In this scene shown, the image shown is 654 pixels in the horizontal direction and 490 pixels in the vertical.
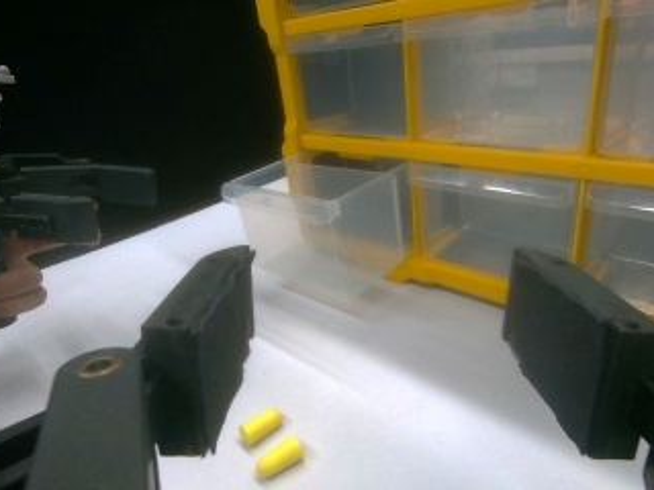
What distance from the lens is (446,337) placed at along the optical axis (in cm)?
31.1

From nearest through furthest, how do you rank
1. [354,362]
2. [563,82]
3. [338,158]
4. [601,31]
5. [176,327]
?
[176,327]
[601,31]
[563,82]
[354,362]
[338,158]

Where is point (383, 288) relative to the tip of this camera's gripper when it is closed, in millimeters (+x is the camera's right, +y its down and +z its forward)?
(36, 31, 264)

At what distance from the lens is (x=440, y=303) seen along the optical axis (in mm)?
347

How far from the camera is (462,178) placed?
0.996 ft

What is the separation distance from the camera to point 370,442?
0.241 meters

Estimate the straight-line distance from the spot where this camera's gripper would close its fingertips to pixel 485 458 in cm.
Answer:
16.6

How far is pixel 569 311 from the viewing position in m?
0.077

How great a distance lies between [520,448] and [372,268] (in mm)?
156

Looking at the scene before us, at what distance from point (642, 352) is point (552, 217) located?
0.235 metres

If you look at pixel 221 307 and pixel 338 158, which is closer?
pixel 221 307

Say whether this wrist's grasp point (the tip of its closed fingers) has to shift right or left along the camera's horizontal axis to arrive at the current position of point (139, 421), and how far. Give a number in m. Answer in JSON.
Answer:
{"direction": "left", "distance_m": 0.035}

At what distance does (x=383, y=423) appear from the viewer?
0.251 m

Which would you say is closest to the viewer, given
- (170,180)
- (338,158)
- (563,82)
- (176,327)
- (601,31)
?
(176,327)

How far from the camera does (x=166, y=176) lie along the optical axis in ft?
2.001

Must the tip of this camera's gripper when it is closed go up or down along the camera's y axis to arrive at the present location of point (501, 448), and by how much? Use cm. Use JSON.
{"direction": "down", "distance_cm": 9.9}

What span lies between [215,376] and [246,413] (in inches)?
8.46

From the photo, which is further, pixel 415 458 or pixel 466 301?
pixel 466 301

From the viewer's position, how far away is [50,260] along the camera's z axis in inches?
21.37

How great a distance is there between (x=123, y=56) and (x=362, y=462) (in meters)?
0.531

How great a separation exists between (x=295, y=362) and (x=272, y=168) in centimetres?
17.2

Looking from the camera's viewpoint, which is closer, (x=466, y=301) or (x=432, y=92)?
(x=432, y=92)

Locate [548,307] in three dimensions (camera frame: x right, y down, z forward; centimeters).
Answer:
(4.2, 1.2, 8.3)

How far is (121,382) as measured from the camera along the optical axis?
6.2cm

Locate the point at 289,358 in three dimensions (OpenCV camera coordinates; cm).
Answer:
(-2.6, 7.9, 31.2)

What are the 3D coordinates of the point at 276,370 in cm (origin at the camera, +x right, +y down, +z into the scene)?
(-3.4, 8.5, 30.2)

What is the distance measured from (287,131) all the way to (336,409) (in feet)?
0.842
